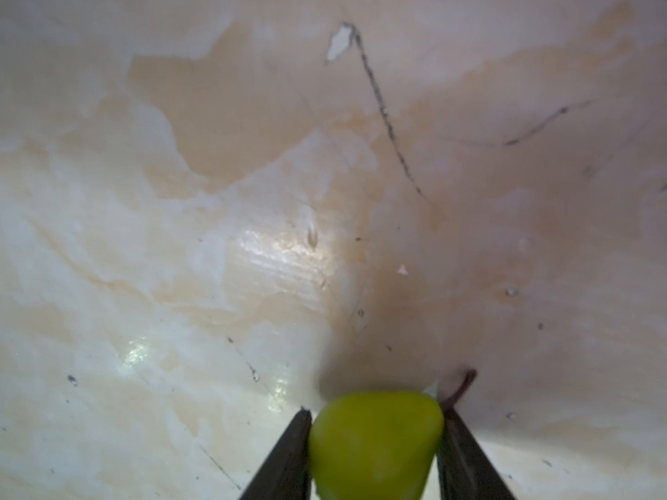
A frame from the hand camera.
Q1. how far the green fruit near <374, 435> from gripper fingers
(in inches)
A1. 0.8

